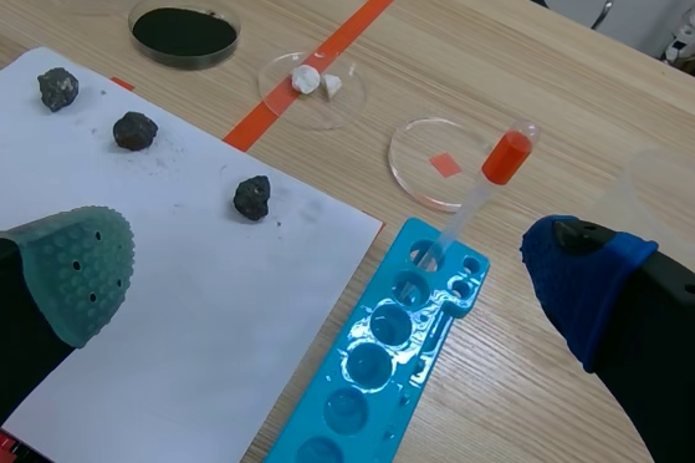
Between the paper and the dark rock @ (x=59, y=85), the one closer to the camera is the paper.
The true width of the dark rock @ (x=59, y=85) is 25mm.
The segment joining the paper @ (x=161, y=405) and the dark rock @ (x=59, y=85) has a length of 230mm.
